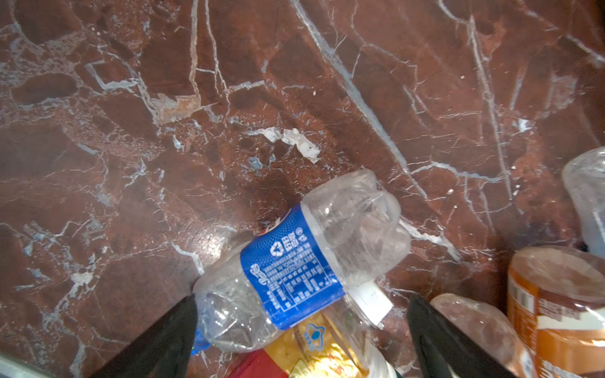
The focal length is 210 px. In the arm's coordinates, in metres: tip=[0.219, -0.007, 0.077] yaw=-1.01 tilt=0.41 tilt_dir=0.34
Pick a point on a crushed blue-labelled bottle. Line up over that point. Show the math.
Crushed blue-labelled bottle: pixel (291, 272)
Where the gripper would land: (296, 289)
Gap right in the picture ~ -0.002 m
Gap up in the picture ~ 0.010 m
Picture right, in the arm's axes = (cos(yaw), sin(yaw)) = (cos(-1.01), sin(-1.01)) = (0.532, -0.847)
Picture up, in the arm's axes = (-sin(yaw), cos(yaw)) = (0.847, 0.532)
Move = gap right * picture right + gap up * picture up = -0.002 * (0.532, -0.847) + 0.010 * (0.847, 0.532) = (0.007, 0.007) m
Target = tip + move = (0.219, -0.007) + (0.007, 0.007) = (0.226, 0.000) m
Distance to move = sqrt(0.007**2 + 0.007**2) = 0.010 m
Lined up before moving (within 0.02 m)? 0.010 < 0.02, so yes
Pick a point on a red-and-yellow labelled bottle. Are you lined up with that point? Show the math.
Red-and-yellow labelled bottle: pixel (314, 353)
Where the gripper would land: (296, 289)
Gap right in the picture ~ 0.011 m
Gap up in the picture ~ -0.039 m
Picture right, in the arm's axes = (cos(yaw), sin(yaw)) = (cos(-1.01), sin(-1.01)) = (0.532, -0.847)
Picture up, in the arm's axes = (-sin(yaw), cos(yaw)) = (0.847, 0.532)
Move = gap right * picture right + gap up * picture up = 0.011 * (0.532, -0.847) + (-0.039) * (0.847, 0.532) = (-0.027, -0.030) m
Target = tip + move = (0.219, -0.007) + (-0.027, -0.030) = (0.192, -0.037) m
Distance to move = sqrt((-0.027)**2 + (-0.030)**2) = 0.040 m
Lined up (within 0.02 m)? 0.040 >= 0.02, so no
